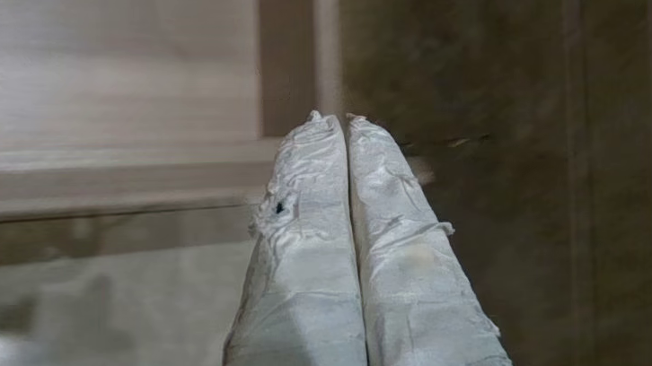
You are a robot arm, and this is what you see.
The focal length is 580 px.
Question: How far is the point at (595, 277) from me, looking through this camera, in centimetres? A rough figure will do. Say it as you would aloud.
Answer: forty-one centimetres

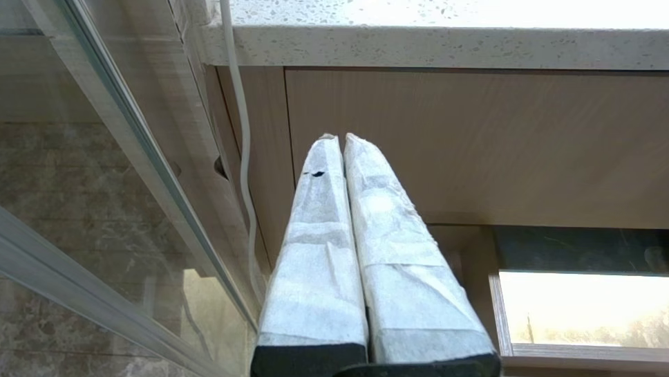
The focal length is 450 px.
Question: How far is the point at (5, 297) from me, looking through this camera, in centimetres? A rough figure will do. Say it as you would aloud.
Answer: ninety-four centimetres

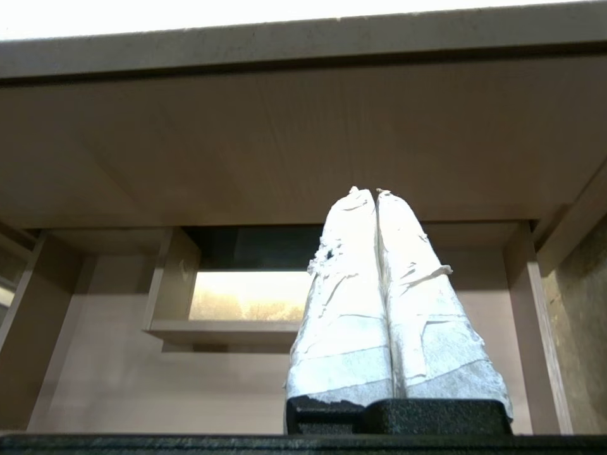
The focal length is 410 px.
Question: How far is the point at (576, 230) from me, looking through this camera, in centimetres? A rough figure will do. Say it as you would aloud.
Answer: sixty-two centimetres

